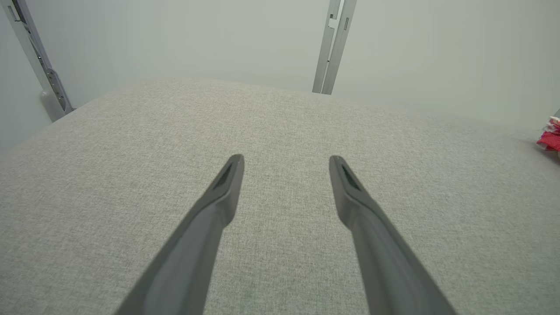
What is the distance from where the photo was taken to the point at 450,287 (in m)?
0.168

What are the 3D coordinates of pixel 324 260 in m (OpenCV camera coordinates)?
(0.038, 0.093, 0.176)

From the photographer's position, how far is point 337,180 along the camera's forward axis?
0.091 m

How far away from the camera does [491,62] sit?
69.5cm

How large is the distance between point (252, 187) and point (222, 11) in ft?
2.193

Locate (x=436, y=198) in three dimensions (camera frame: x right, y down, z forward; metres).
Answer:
(0.176, 0.055, 0.233)

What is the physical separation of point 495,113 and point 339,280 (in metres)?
1.054

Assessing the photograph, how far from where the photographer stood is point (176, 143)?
0.265m

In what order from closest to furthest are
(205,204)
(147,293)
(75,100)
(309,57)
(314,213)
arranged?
(147,293)
(205,204)
(314,213)
(309,57)
(75,100)

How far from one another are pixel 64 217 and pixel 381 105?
1.668 feet

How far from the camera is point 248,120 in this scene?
32.1 centimetres

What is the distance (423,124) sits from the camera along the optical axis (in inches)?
15.13

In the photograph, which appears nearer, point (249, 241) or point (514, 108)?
point (249, 241)

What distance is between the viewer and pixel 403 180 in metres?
0.250

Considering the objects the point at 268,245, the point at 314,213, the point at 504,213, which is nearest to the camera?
the point at 268,245

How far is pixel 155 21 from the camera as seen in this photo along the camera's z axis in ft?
2.253

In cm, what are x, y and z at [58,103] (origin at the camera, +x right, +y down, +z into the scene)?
(-70.5, -14.8, 64.1)

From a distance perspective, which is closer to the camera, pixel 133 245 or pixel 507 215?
pixel 133 245

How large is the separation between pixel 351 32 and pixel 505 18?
48.2cm

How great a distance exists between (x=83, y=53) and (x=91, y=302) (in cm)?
97.1

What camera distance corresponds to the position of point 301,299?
15.6 cm

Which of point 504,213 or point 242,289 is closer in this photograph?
point 242,289

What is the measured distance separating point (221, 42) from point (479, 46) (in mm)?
864
